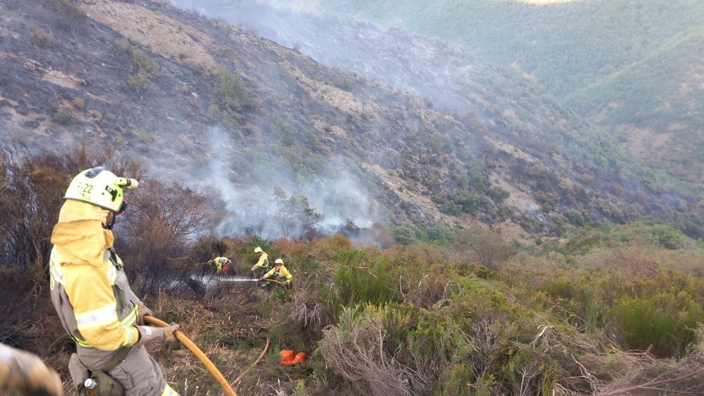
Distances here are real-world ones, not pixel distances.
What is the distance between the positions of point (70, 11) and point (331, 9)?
62.0 m

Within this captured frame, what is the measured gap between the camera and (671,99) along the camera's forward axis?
47.2 m

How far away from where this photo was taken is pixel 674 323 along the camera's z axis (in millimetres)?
3551

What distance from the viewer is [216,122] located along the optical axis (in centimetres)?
1901

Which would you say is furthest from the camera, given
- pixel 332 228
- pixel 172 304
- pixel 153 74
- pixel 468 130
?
pixel 468 130

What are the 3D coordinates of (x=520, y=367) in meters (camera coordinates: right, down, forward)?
(1.26, 1.26, 2.99)

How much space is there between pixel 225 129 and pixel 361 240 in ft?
27.6

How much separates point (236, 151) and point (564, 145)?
102ft

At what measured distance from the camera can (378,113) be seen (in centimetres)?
2852

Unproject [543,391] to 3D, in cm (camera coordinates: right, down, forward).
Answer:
(128, 129, 269)

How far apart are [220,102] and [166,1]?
14361 millimetres

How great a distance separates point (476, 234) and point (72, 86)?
16.6 meters

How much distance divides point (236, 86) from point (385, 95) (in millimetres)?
13723

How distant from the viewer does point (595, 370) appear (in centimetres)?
291

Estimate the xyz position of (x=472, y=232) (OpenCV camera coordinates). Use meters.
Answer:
(4.77, 1.38, 16.05)

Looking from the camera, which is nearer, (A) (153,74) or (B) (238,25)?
(A) (153,74)

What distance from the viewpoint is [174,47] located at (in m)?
22.4

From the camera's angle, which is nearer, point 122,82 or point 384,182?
point 122,82

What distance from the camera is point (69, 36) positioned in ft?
59.9

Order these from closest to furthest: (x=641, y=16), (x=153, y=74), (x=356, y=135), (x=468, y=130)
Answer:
(x=153, y=74)
(x=356, y=135)
(x=468, y=130)
(x=641, y=16)

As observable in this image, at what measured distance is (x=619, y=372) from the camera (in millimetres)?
2776

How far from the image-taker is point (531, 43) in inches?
2534
